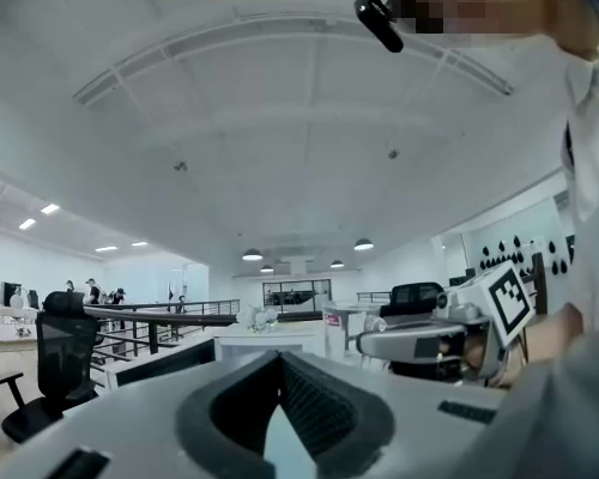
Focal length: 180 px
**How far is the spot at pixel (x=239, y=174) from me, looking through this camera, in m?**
3.57

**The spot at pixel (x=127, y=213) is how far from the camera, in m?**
2.20

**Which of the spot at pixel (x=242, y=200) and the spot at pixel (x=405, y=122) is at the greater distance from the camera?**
spot at pixel (x=242, y=200)

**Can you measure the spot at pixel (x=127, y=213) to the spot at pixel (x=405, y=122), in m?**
4.78

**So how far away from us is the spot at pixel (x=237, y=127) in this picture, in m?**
2.54

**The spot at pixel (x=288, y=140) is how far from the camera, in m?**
2.99

